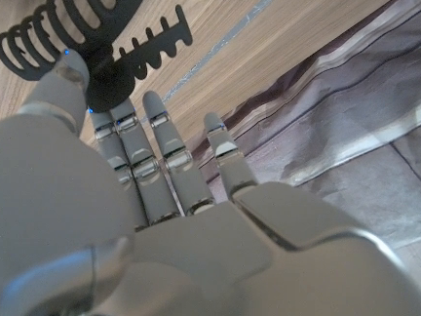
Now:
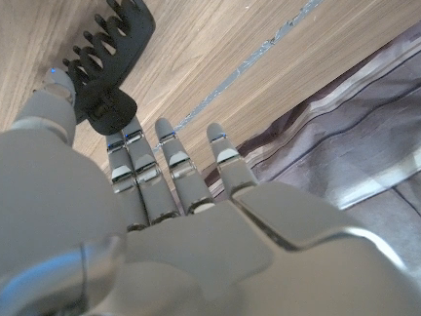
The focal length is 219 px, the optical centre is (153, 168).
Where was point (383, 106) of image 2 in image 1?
[393, 60]
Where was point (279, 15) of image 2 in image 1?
out of view
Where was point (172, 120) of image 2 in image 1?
[176, 72]
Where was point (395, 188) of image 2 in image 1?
[392, 144]
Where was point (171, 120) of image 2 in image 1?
[175, 73]
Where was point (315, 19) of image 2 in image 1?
out of view
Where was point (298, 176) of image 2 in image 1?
[299, 133]
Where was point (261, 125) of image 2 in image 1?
[266, 81]
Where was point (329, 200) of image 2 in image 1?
[327, 155]
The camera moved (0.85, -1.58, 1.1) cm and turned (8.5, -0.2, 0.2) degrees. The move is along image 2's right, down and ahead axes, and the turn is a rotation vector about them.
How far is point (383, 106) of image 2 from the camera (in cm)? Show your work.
Same point in image 1: (393, 60)
Lens distortion: small, but non-square pixels can throw off triangulation
Depth ≈ 40.0 cm
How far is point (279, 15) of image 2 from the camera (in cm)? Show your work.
Same point in image 1: out of view, so can't triangulate
Depth ≈ 24.1 cm
